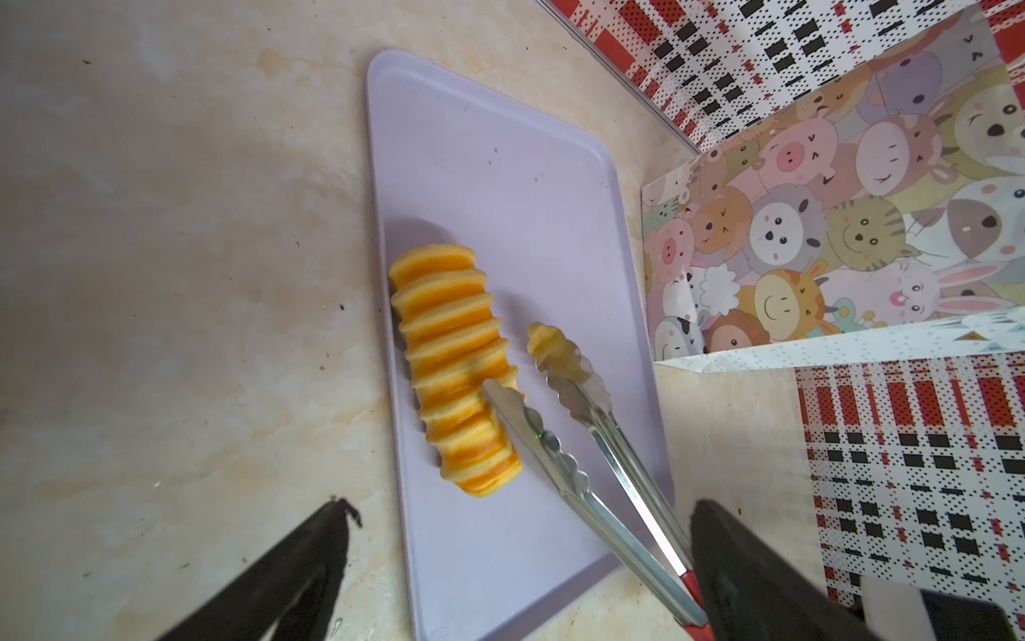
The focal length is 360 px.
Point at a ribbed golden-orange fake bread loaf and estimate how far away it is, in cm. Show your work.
Pixel: (457, 348)
Opposite edges: (412, 381), (506, 358)
Size in pixels = sqrt((506 - 412)**2 + (381 - 358)**2) = 97 px
Actual size ~ 5.6 cm
Distance = focal length * actual size / size in pixels = 360 * 5.6 / 97 = 20.8 cm
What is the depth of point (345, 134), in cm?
23.2
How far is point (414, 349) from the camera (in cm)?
20.2
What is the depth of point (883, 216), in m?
0.260
